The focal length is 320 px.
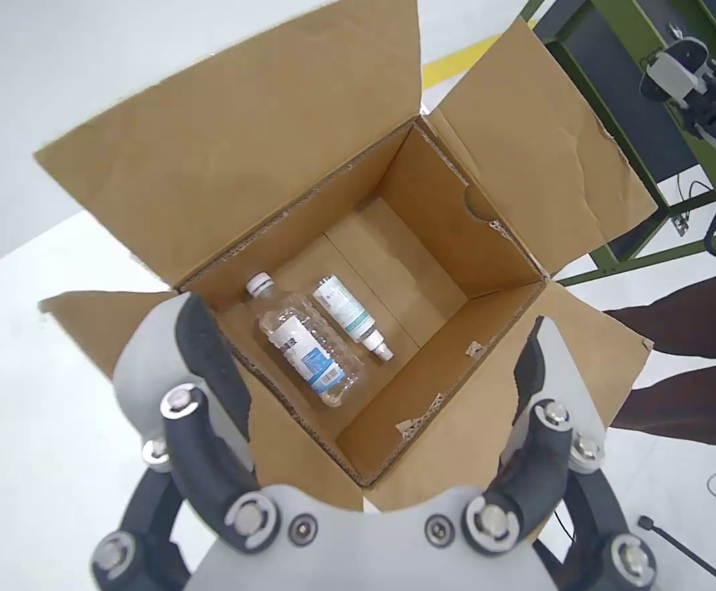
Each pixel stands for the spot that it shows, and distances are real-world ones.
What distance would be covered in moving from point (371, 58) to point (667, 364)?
1.835 m

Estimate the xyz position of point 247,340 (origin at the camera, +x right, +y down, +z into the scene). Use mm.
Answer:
(-140, 57, 410)

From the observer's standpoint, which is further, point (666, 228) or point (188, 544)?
point (666, 228)

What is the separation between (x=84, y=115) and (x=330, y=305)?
3.709 ft

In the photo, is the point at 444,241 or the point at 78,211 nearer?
the point at 444,241

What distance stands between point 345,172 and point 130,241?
19.7cm

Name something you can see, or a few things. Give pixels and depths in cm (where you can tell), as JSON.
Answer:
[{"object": "white spray bottle", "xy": [349, 316], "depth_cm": 41.9}, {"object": "clear plastic bottle", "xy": [304, 349]}]

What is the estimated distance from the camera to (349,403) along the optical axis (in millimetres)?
430

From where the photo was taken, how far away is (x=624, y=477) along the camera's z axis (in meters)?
1.236

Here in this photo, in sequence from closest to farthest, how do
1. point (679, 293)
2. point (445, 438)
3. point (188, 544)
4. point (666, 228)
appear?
1. point (445, 438)
2. point (188, 544)
3. point (679, 293)
4. point (666, 228)

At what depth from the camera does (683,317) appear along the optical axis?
68.2 centimetres

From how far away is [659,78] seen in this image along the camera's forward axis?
26.3cm

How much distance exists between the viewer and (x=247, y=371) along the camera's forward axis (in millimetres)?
268

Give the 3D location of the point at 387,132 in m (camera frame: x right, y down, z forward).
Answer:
(0.030, -0.168, 0.331)

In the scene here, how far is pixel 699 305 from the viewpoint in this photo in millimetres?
645

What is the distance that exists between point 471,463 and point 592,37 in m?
1.240

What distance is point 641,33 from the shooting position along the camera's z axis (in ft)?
1.701

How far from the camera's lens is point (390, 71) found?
0.954 ft
